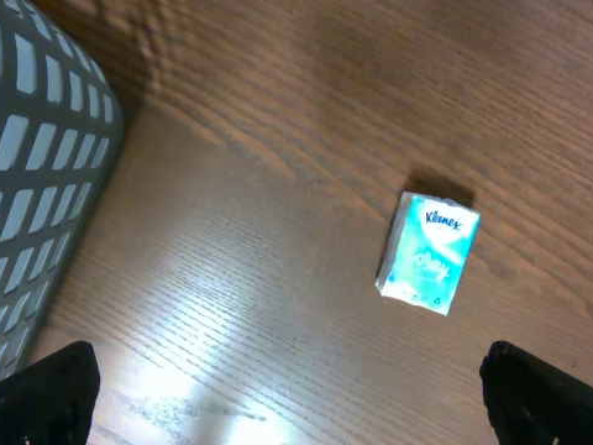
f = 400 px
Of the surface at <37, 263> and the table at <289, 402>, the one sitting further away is the table at <289, 402>.
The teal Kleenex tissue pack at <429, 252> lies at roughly 27.6 centimeters from the camera.
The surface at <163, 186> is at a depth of 30.4 centimeters.
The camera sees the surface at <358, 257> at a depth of 30.8 centimeters.
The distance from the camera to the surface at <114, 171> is 30.3 centimeters.
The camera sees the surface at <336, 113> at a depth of 29.7 centimeters.
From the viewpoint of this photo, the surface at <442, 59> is 29.3 centimeters away.
